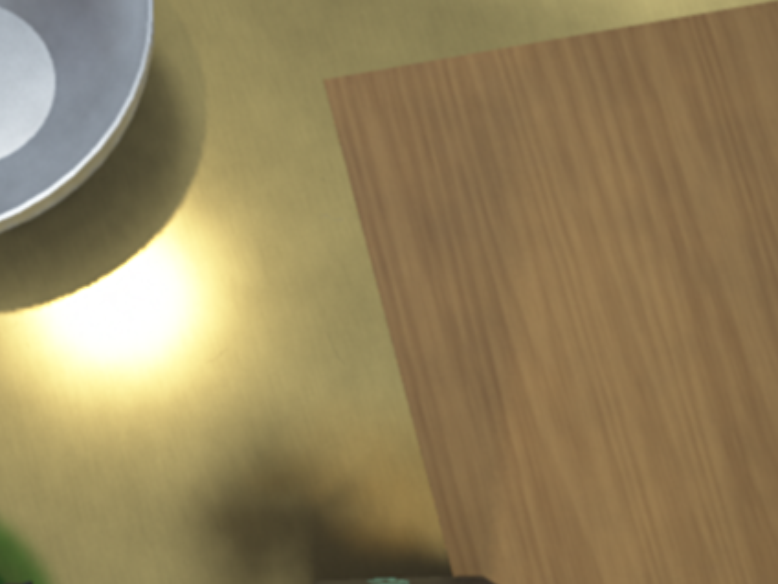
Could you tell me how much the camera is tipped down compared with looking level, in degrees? 73°.
